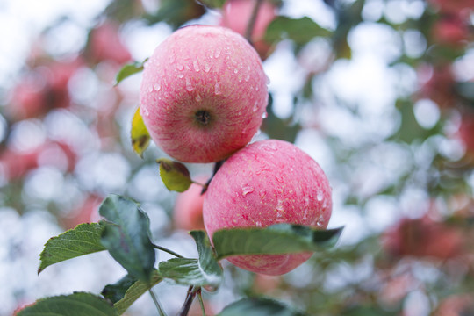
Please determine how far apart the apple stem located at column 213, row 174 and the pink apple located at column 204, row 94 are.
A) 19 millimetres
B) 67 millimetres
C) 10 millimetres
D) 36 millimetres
B)
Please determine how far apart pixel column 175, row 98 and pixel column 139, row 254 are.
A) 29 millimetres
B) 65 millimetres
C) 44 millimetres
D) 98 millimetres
D)
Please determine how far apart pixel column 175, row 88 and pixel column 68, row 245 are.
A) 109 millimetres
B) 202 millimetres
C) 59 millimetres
A)
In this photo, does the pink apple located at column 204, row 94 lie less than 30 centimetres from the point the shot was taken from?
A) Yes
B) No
B)
